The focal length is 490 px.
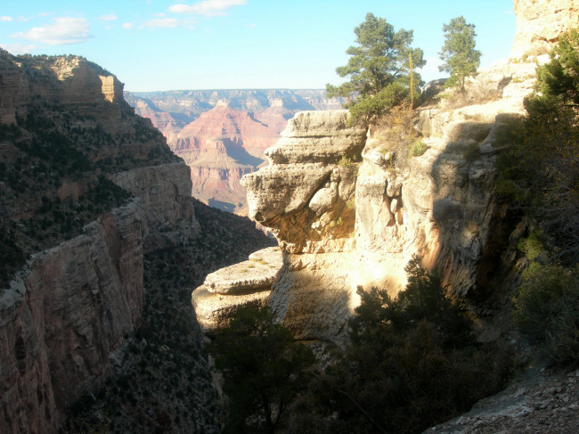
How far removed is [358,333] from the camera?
11984 mm

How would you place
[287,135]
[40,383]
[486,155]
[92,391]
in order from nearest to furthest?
[486,155] < [287,135] < [40,383] < [92,391]

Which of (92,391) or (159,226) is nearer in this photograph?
(92,391)

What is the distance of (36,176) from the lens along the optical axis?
94.4 ft

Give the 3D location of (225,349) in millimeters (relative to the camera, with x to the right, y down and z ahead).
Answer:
(-1521, 3170, 11688)

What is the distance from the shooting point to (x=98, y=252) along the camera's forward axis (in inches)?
1136

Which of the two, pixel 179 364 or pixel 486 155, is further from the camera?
pixel 179 364

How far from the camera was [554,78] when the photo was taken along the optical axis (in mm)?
9945

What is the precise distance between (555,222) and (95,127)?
37632 millimetres

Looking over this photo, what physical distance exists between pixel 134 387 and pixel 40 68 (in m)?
27.8

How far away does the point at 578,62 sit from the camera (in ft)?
31.4

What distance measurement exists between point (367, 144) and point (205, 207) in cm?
4140

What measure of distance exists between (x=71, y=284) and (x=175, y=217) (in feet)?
69.7

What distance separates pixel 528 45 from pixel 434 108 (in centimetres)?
402

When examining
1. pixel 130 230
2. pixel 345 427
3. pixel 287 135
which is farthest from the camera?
pixel 130 230

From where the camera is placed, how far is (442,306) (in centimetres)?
1030

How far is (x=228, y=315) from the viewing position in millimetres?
17641

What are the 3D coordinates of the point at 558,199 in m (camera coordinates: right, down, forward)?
(4.94, -0.33, 9.01)

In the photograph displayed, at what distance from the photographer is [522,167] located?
9.64 metres

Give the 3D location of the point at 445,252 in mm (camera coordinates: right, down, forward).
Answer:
(3651, 832, 11430)

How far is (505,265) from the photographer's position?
10.2m

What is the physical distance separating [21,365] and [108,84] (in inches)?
1215

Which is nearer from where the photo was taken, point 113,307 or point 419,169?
point 419,169
